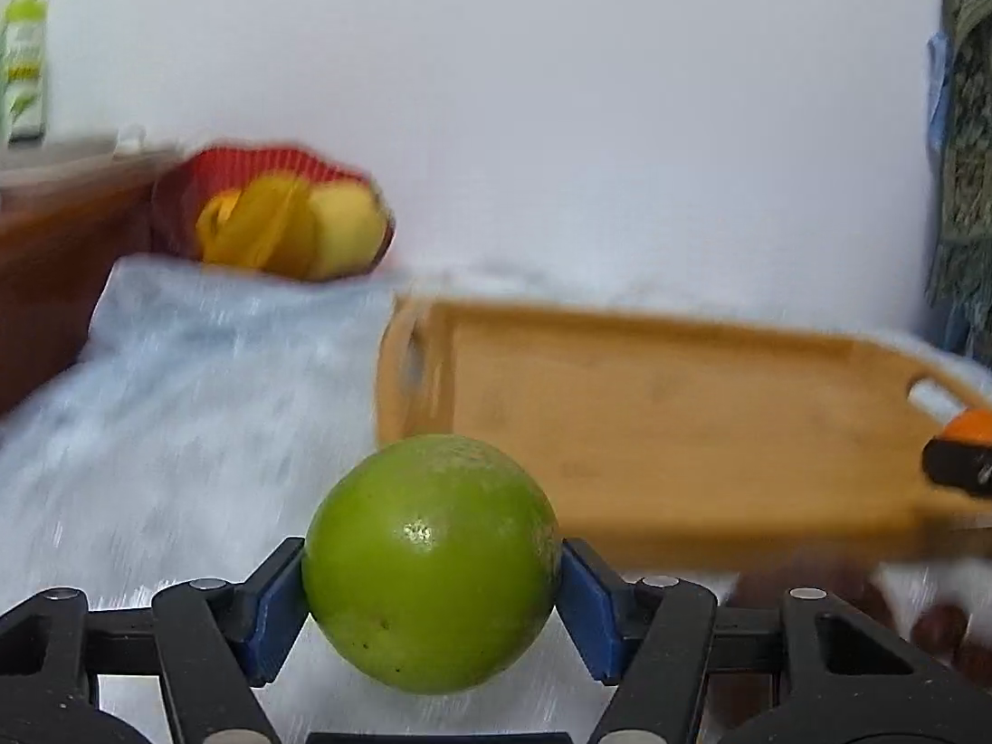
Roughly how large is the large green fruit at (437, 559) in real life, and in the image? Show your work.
Actual span ≈ 5.2 cm
Edges: (342, 655), (525, 472)
Apparent span = √((525 − 342)² + (655 − 472)²) = 259 px
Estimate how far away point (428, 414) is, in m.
0.310
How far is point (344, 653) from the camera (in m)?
0.128
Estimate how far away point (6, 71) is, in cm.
50.9
